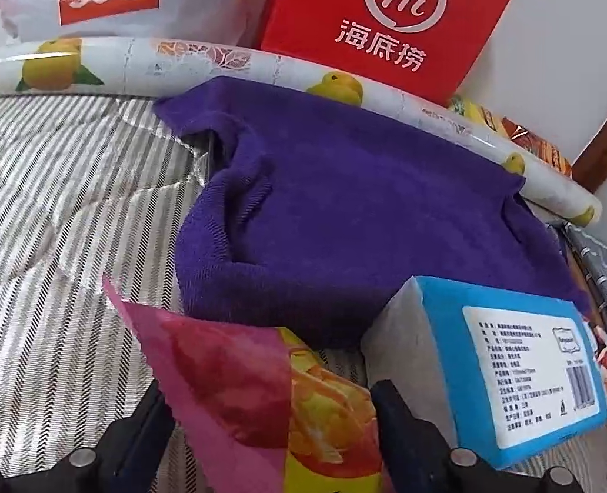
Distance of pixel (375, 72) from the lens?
From the viewpoint of this photo, pixel (375, 72) is 353mm away.
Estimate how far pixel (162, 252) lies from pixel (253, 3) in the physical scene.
Going straight from pixel (253, 3) to pixel (162, 252) covers 304mm.
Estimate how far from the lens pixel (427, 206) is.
The distance from the camera to pixel (427, 206) comes out to 305mm.
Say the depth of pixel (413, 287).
The picture puts pixel (413, 287) at a depth of 150mm.
